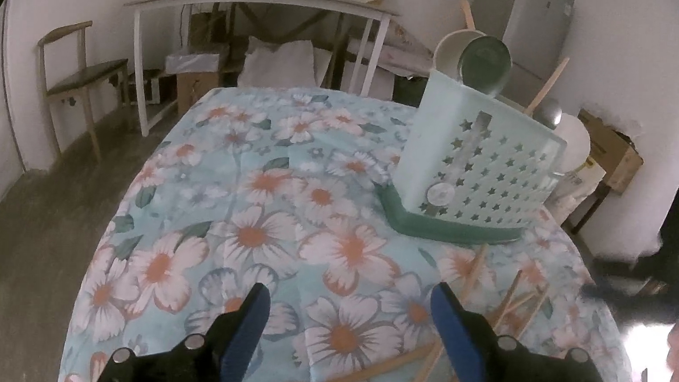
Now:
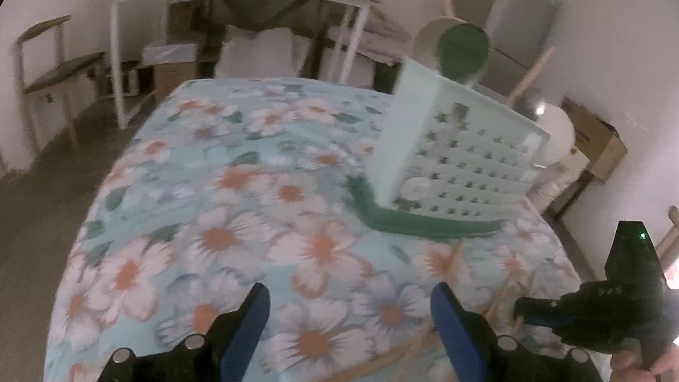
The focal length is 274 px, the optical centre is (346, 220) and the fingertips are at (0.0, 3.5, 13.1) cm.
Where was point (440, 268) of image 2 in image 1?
[464, 271]
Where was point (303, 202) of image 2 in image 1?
[333, 205]
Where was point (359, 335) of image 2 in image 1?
[388, 331]
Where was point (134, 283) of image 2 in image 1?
[166, 275]
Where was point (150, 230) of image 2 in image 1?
[182, 226]
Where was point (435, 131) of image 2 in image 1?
[460, 139]
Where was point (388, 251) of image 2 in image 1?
[415, 253]
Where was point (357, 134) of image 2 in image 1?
[382, 143]
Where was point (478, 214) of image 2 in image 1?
[500, 221]
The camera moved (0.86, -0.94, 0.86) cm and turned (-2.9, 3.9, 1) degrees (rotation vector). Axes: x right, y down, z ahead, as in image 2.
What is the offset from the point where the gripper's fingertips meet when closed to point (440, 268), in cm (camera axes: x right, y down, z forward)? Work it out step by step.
In image 1: (464, 271)
Lens distortion: too large to triangulate
Depth by eye ≈ 22.7 cm
Right of the camera ≈ 8.2 cm
Down from the camera ≈ 4.1 cm
Offset = (right, down, depth) − fingertips = (8.2, 4.1, 22.7) − (0.0, 3.5, 13.1) = (8.2, 0.6, 9.6) cm
Is that point where the fingertips would close? no
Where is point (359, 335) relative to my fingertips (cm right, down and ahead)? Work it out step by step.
In image 1: (388, 331)
Lens distortion: small
Without the rotation = (388, 331) rotated by (2.9, -3.9, -1) degrees = (370, 314)
Shift in y = 314 − 335 = -21 px
Pixels from centre = 314 − 220 = 94 px
Depth = (focal length × move down − pixels from centre × move ahead) / shift = (274 × (-0.94) − 94 × 0.86) / (-21) = (-257.56 − 80.84) / (-21) = -338.4 / (-21) = 16.1 cm
Right of the camera ≈ 0.8 cm
Down from the camera ≈ 7.2 cm
Offset = (right, down, depth) − fingertips = (0.8, 7.2, 16.1) − (0.0, 3.5, 13.1) = (0.8, 3.7, 3.0) cm
Is that point where the fingertips would close? no
